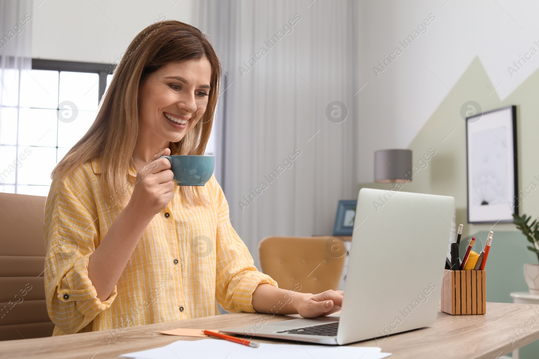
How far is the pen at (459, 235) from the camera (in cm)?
112.9
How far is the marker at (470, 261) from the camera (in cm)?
111.5
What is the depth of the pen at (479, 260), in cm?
111.5
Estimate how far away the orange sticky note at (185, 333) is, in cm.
77.1
